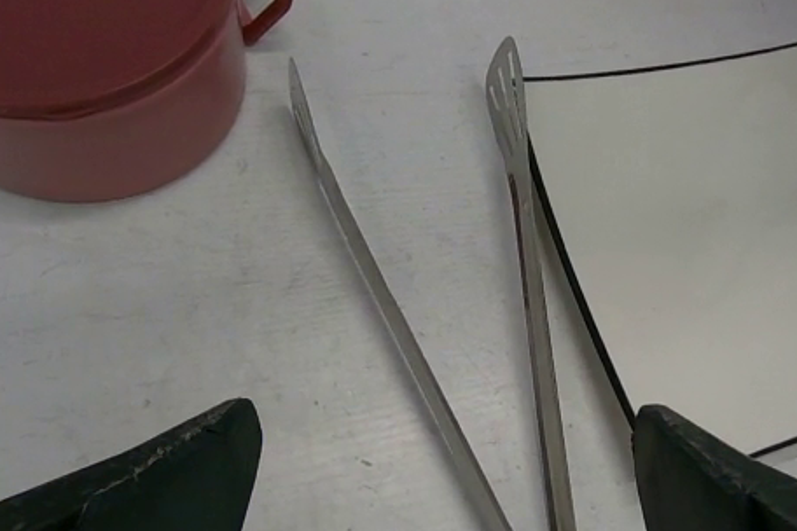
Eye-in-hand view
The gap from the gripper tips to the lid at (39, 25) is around 0.231 m.
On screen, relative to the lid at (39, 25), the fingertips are lower.
